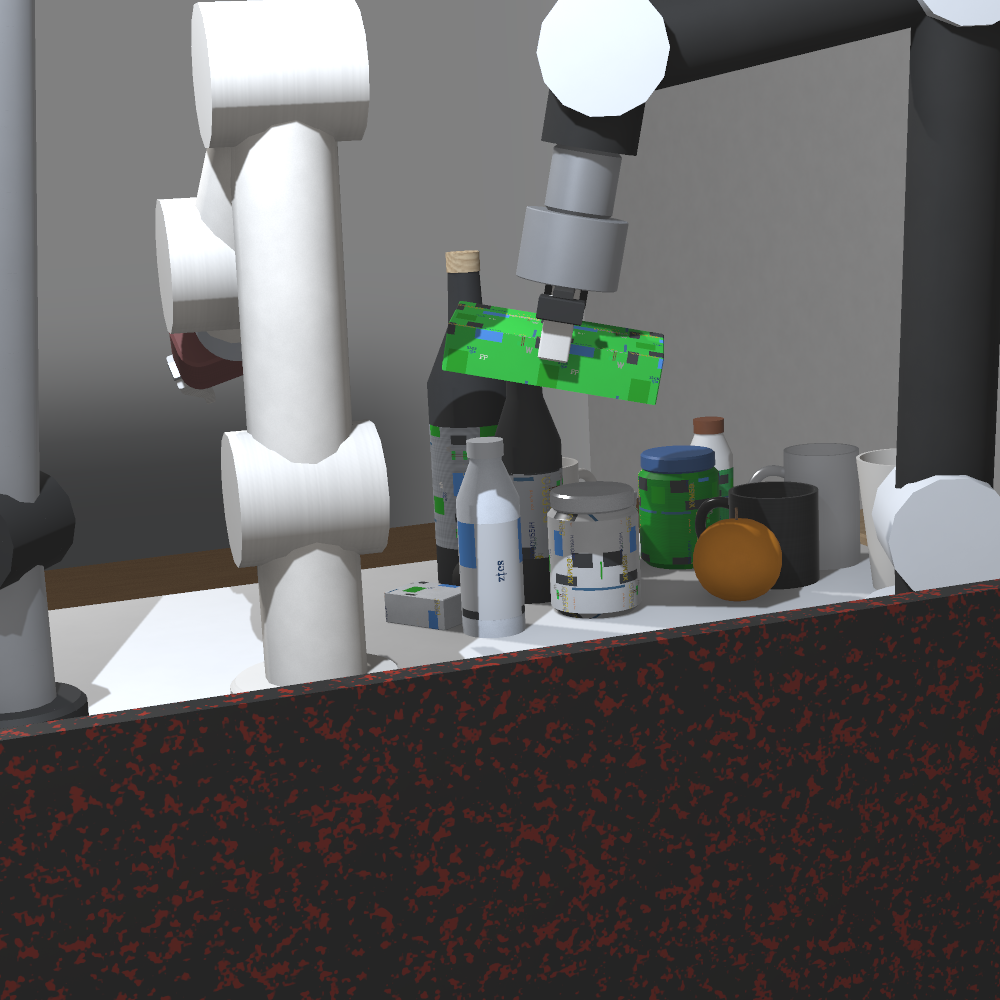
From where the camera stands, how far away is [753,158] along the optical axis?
5.808 m

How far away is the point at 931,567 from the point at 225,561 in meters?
4.783

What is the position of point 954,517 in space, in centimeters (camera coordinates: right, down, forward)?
(33.3, 1.3, 137.4)

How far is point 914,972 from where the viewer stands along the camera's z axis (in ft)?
3.763

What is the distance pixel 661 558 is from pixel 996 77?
1.859 ft

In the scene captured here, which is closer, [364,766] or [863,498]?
[364,766]

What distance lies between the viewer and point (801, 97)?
555.8 cm

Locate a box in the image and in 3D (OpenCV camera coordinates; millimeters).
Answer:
(424, 605), at (-63, 88, 1562)

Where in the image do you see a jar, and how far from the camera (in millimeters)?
[674,502], 1707 millimeters

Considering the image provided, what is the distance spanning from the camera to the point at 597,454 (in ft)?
22.640

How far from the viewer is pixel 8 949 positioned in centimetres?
94.7

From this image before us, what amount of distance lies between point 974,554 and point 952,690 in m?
0.278

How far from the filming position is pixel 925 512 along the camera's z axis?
4.511 feet

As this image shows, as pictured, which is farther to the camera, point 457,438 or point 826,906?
point 457,438

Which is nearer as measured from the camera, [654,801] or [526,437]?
[654,801]

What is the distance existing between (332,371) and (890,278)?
4.274 meters

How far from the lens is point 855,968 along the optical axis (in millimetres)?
1131

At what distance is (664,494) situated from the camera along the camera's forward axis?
67.28 inches

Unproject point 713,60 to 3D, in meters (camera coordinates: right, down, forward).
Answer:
(0.153, -0.316, 1.346)
